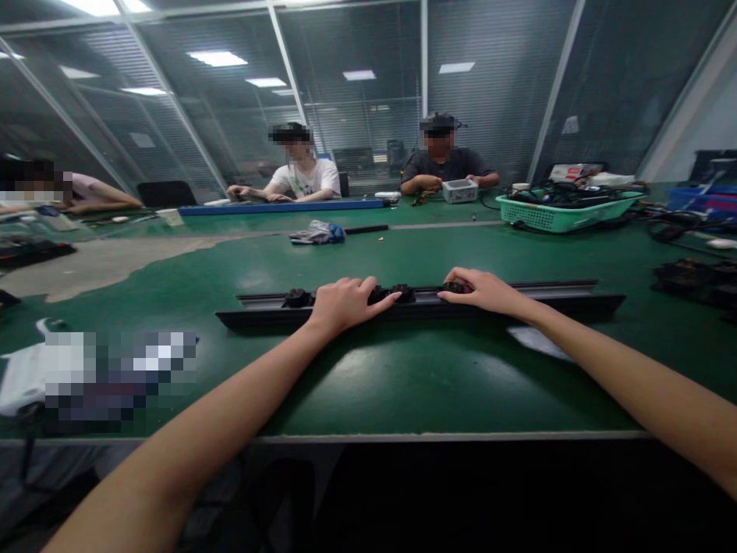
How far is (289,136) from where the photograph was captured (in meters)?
1.544

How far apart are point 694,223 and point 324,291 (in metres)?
1.047

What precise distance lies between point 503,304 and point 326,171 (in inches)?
68.37

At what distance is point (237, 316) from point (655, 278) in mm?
761

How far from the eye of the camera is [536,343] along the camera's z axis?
0.296 m

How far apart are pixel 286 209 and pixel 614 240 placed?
1.422m

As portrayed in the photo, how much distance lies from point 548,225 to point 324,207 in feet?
3.423

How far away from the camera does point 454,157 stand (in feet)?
4.945

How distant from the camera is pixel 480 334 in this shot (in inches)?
12.83

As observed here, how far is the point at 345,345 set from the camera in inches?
13.88

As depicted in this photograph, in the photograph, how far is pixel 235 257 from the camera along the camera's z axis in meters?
0.762

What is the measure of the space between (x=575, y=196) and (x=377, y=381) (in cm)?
105.5

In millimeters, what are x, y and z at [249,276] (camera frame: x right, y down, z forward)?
(-280, 1, 634)

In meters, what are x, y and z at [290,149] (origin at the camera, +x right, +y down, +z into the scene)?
(-0.473, -1.062, 1.676)

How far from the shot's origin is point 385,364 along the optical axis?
1.004 feet

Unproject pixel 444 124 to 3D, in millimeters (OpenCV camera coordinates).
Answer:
(424, -1107, 1342)

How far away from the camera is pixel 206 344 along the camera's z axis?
0.429 m

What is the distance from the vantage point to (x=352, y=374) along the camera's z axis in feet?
0.989
